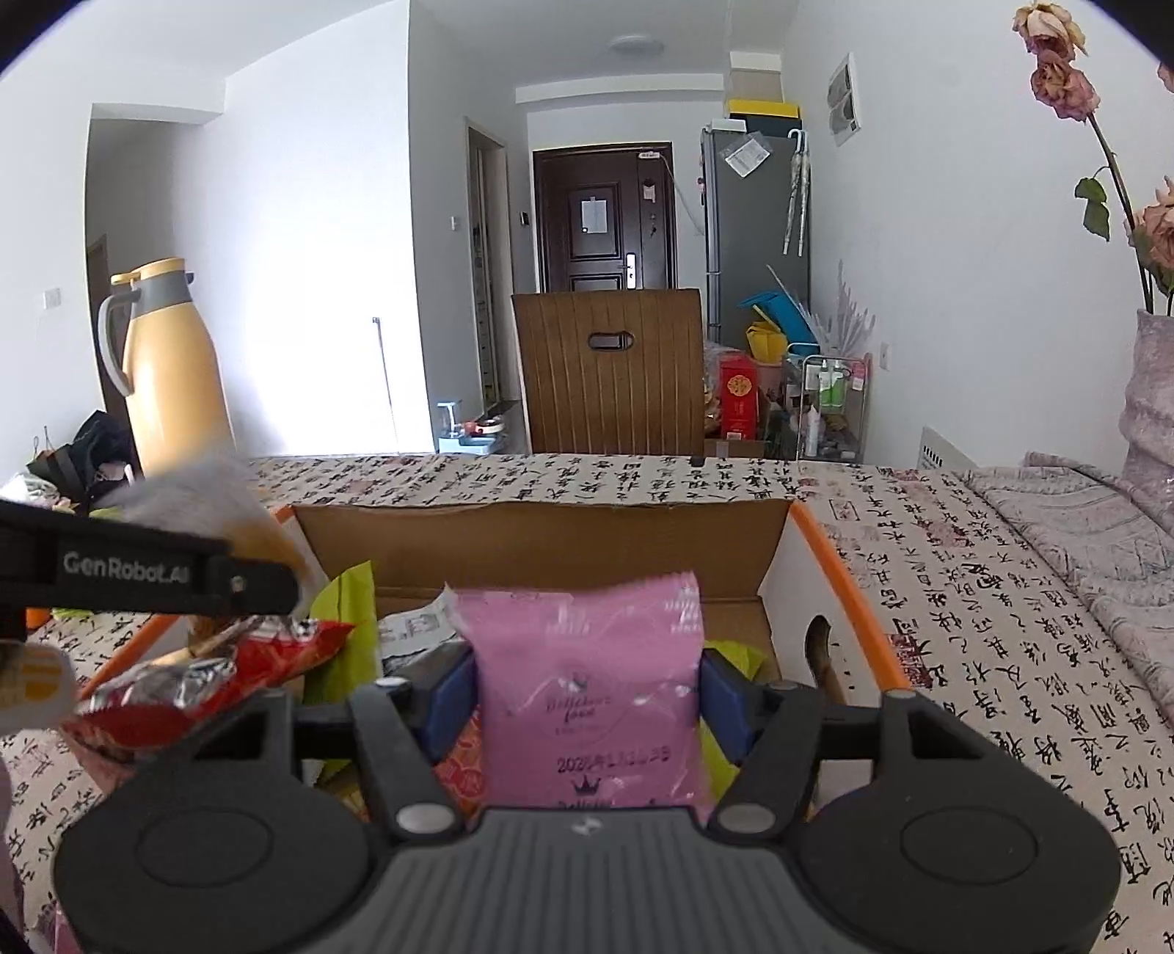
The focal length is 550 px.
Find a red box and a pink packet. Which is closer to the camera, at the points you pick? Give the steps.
Red box: at (739, 372), depth ≈ 169.5 cm
Pink packet: at (588, 680), depth ≈ 11.7 cm
Comparison: 11.7 < 169.5
Closer to the camera: pink packet
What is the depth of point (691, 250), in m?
3.998
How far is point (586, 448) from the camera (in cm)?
110.8
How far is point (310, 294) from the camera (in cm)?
245.3
